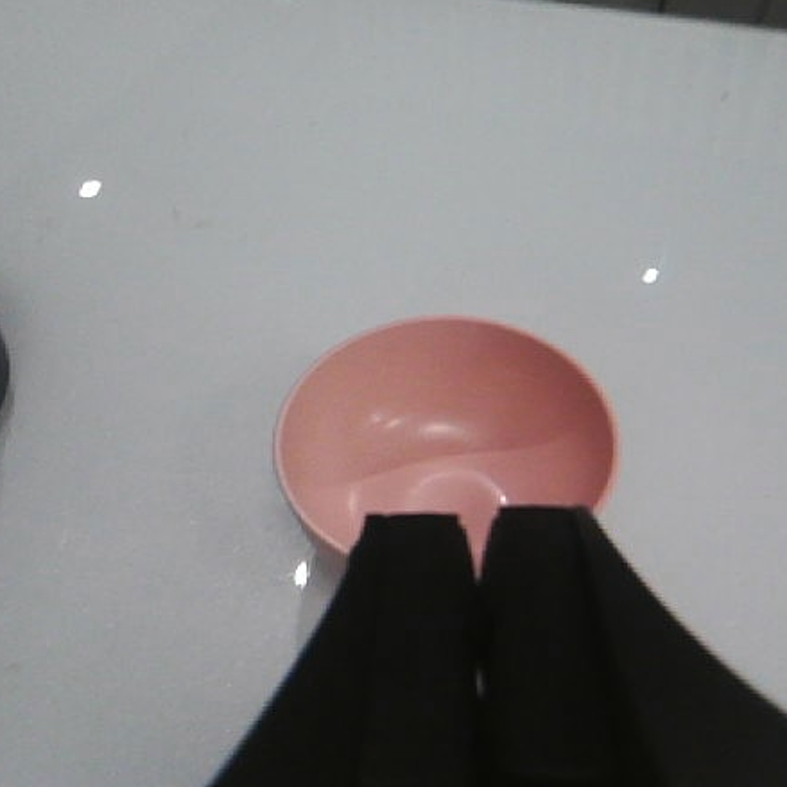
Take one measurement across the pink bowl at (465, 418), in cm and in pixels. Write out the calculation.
Actual size ~ 13.1 cm
Edge pixels: (277, 428), (614, 446)
Size in pixels = sqrt((614 - 277)**2 + (446 - 428)**2) = 337 px
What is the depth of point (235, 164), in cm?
59.3
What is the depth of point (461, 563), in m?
0.101
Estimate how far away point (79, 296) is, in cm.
48.5
